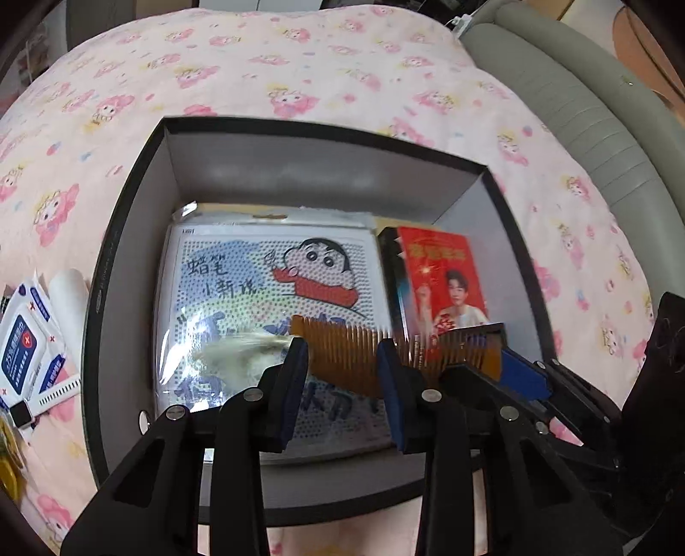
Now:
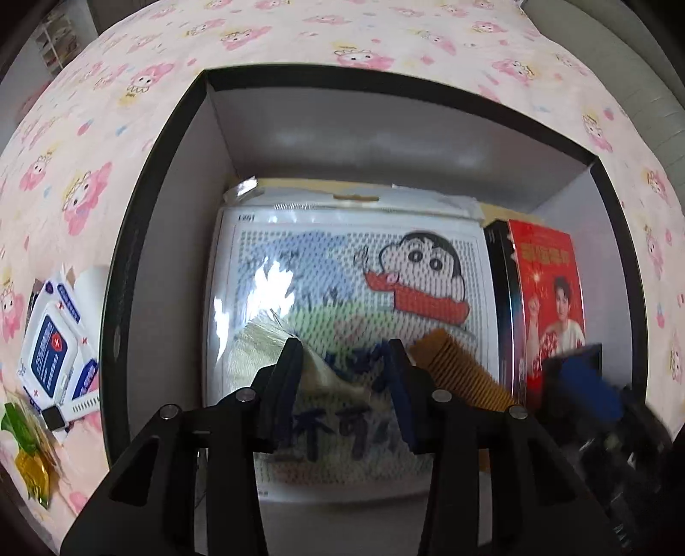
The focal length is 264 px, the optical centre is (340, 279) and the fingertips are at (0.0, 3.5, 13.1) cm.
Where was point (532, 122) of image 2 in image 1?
[427, 150]
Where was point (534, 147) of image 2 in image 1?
[428, 169]
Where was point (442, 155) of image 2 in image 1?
[340, 181]
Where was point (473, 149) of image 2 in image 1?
[365, 174]
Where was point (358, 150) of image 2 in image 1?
[275, 181]
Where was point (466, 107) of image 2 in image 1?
[368, 143]
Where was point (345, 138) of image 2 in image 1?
[267, 171]
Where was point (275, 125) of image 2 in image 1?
[214, 162]
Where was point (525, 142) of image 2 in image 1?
[420, 166]
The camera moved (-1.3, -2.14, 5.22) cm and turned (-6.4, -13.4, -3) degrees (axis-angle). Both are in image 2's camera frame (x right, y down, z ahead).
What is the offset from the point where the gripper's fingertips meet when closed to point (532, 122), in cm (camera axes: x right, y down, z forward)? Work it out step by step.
Match in image 1: (427, 150)
Lens distortion: too large to triangulate
Estimated depth ~ 15.1 cm
Right of the camera ~ 16.5 cm
Down from the camera ~ -13.5 cm
From the fingertips = (right, down, depth) - fingertips = (16.5, -13.5, 15.1) - (0.0, 3.5, 13.1) = (16.5, -17.0, 2.0) cm
Between the fingers? no
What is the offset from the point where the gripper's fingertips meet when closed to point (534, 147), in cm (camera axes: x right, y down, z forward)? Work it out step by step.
Match in image 1: (428, 169)
Lens distortion: too large to triangulate
Estimated depth ~ 17.3 cm
Right of the camera ~ 18.2 cm
Down from the camera ~ -12.4 cm
From the fingertips = (right, down, depth) - fingertips = (18.2, -12.4, 17.3) - (0.0, 3.5, 13.1) = (18.2, -15.9, 4.2) cm
Between the fingers? no
